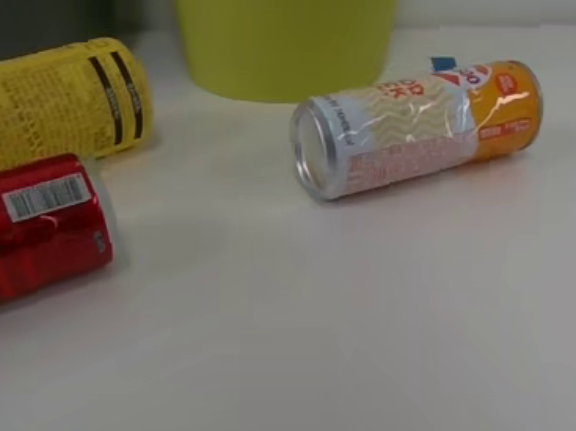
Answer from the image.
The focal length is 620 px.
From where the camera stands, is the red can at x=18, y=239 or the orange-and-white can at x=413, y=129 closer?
the red can
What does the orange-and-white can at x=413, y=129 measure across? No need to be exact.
5 centimetres
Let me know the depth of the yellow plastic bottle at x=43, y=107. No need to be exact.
32 centimetres
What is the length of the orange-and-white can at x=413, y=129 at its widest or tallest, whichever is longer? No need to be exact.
14 centimetres
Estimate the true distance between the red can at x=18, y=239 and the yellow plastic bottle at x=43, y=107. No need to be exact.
11 centimetres
